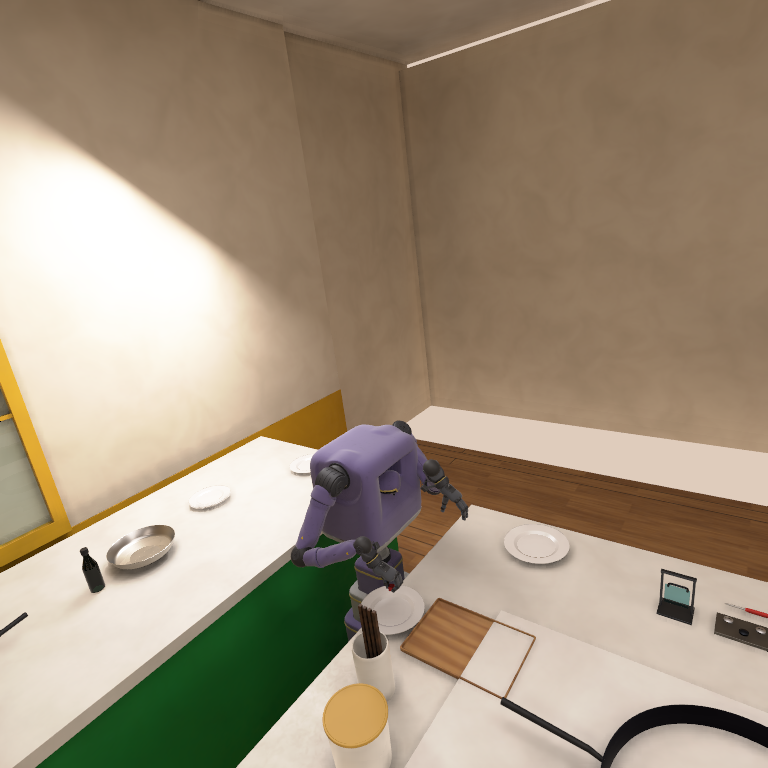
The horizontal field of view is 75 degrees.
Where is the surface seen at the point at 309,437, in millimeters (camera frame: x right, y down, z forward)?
(-682, 489, 4552)

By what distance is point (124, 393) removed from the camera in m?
3.17

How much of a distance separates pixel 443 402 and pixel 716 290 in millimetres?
3111

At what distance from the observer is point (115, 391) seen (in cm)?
312.0

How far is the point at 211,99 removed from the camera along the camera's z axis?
3.45m

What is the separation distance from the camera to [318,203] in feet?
14.73

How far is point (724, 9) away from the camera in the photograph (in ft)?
11.95

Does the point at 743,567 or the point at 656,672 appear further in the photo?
the point at 743,567

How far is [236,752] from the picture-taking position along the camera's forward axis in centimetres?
230.7

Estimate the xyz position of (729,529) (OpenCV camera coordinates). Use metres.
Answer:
(2.447, 1.031, 3.524)

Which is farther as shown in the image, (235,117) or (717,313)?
(717,313)

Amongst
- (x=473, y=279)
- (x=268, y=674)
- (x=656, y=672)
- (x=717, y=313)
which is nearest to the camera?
(x=656, y=672)

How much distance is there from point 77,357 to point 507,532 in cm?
259.9

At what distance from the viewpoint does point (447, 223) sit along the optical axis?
5.48 m

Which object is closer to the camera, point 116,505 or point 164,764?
point 164,764

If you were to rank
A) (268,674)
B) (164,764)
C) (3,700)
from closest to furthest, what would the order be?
(3,700) → (164,764) → (268,674)

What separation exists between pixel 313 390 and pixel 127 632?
8.913 ft

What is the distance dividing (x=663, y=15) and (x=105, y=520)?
5343 millimetres

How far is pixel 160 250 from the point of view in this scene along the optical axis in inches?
128.56

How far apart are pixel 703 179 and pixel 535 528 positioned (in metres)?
3.46

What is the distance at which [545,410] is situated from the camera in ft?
18.11

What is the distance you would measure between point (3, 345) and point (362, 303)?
313.5cm

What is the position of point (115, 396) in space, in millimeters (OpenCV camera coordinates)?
(-1685, 78, 3123)
